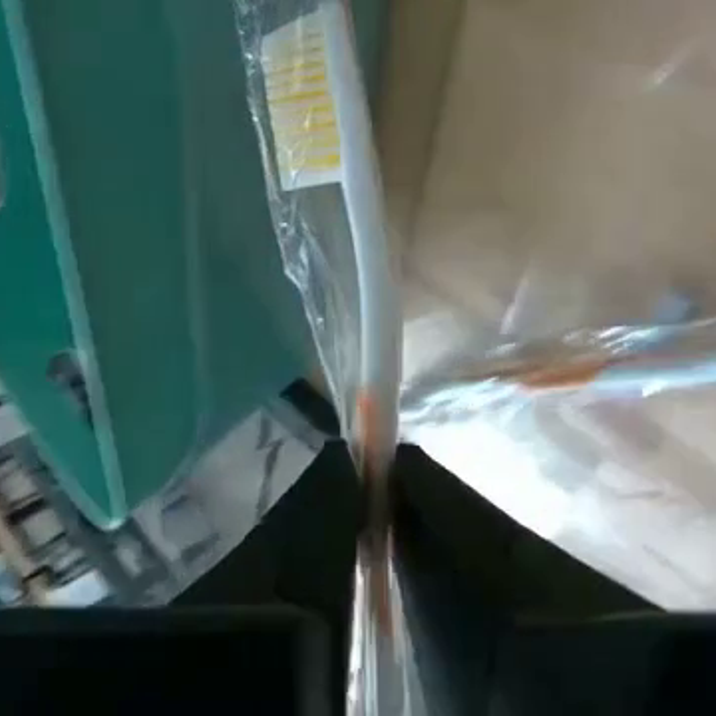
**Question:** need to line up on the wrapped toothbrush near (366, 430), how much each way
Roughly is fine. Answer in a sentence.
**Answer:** Go 4 mm to the left and 11 mm up.

